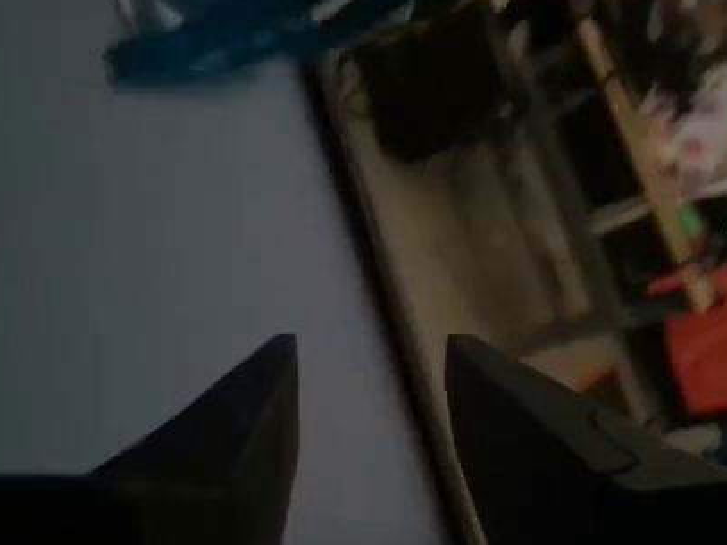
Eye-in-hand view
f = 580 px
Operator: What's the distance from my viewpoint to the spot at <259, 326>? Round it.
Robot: The depth is 34 centimetres.
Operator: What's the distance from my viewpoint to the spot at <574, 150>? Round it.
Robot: The depth is 270 centimetres.
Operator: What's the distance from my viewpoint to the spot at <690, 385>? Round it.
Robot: The depth is 419 centimetres.
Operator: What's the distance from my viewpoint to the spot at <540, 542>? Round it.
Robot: The depth is 7 centimetres.
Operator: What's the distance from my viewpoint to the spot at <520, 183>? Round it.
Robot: The depth is 293 centimetres.
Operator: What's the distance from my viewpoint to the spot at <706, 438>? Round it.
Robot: The depth is 451 centimetres.
